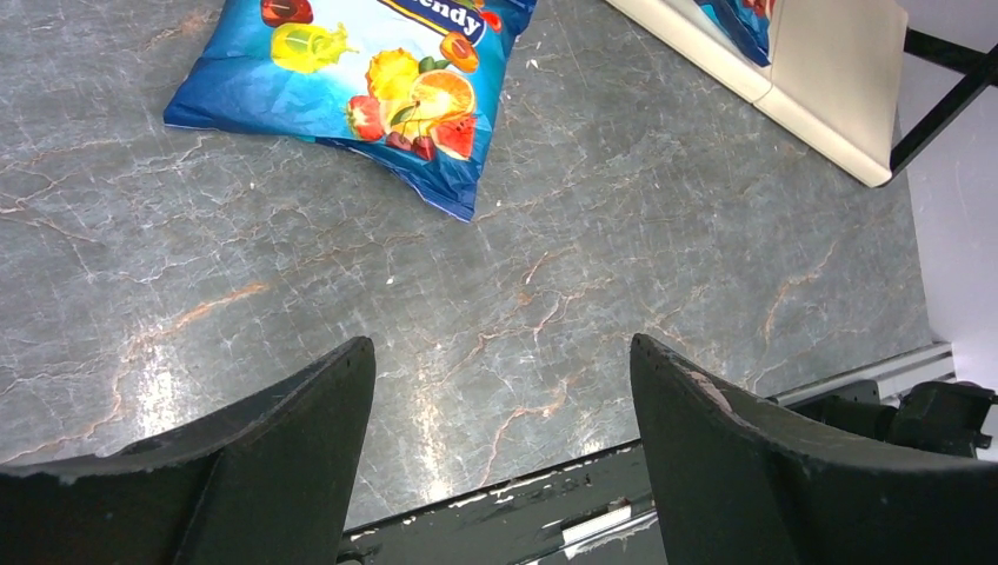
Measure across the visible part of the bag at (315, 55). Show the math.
Real size ≈ 17.6 cm
Opposite edges: (217, 27), (497, 109)
Size in pixels = √((497 − 217)² + (109 − 27)²) = 292 px
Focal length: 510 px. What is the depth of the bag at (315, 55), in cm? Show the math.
Distance = focal length × real size / size in pixels = 510 × 17.6 / 292 = 30.7 cm
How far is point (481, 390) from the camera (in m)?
0.383
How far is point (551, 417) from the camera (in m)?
0.408
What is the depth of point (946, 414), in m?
0.442
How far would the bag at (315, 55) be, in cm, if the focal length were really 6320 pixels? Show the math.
Distance = focal length × real size / size in pixels = 6320 × 17.6 / 292 = 380.9 cm
